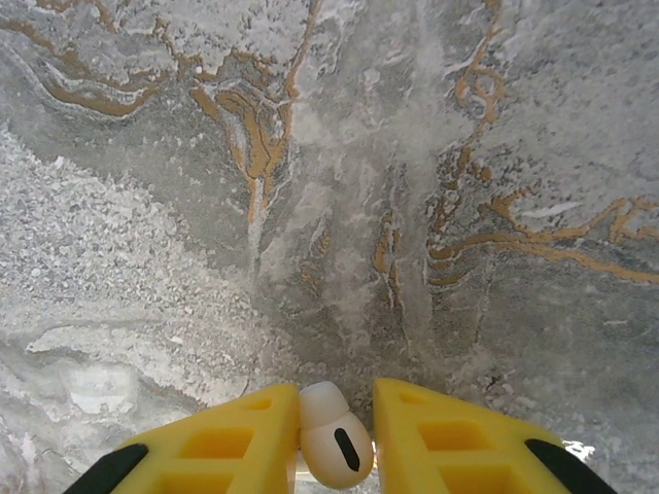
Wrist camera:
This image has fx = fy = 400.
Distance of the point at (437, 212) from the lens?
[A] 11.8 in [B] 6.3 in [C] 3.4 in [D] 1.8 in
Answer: C
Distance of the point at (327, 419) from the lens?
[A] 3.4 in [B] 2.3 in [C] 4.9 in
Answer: A
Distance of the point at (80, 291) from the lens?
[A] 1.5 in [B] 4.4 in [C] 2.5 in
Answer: B
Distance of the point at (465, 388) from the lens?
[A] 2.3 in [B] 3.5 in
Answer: B
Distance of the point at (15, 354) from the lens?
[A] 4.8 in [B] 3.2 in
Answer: A
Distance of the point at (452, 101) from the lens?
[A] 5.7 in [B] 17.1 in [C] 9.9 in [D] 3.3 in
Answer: D
